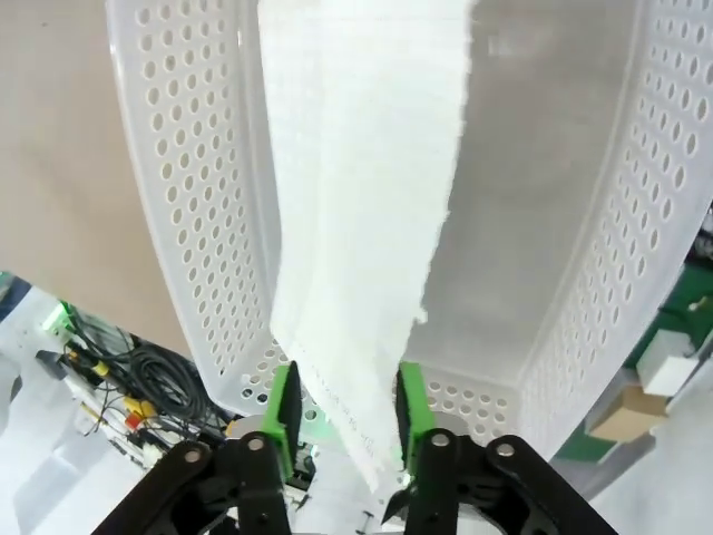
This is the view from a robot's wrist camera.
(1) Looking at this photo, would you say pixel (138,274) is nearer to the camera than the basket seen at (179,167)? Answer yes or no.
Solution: no
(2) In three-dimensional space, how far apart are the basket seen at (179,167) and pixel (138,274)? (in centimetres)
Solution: 21.2cm
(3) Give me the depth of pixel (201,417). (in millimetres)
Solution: 811mm
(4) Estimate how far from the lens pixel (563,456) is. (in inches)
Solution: 58.9in
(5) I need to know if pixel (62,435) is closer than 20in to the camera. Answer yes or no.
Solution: no
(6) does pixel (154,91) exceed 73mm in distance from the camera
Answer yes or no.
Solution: yes
